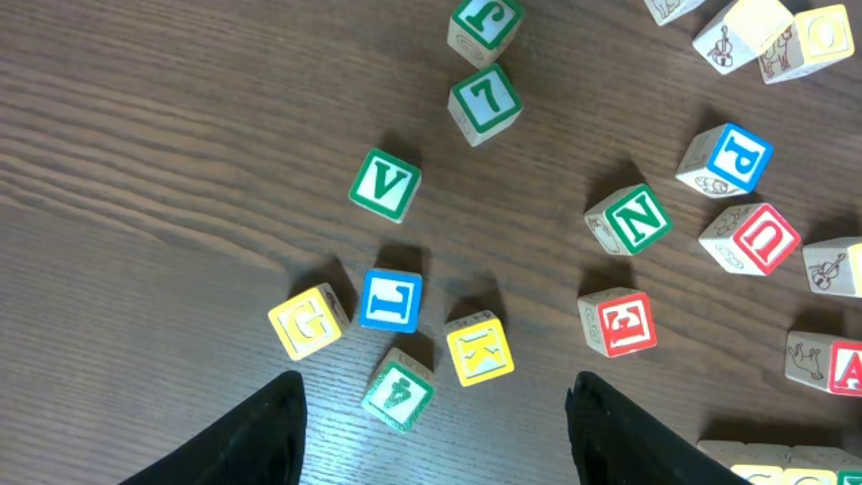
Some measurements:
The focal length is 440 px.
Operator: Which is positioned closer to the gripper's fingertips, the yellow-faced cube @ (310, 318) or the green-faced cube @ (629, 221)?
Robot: yellow-faced cube
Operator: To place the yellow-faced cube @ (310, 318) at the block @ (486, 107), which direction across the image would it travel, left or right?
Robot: right
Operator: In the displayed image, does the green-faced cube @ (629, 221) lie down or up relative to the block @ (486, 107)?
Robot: down
